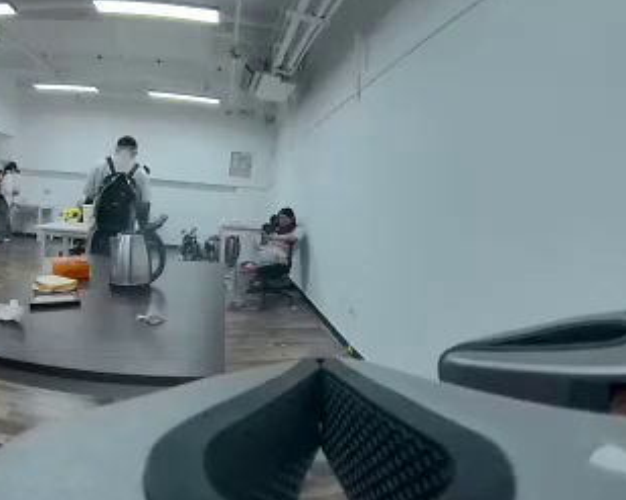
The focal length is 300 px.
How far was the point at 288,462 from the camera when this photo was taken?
91 millimetres

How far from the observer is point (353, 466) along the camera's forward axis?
3.42 inches

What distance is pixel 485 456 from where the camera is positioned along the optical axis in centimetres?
5.6

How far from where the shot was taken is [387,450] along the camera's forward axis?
0.074m

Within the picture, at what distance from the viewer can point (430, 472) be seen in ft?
0.206

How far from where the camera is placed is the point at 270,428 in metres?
0.085

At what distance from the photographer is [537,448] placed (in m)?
0.054

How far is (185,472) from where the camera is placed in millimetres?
59

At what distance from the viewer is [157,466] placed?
0.060m

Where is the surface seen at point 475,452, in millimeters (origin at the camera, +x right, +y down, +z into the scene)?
(35, 46, 58)
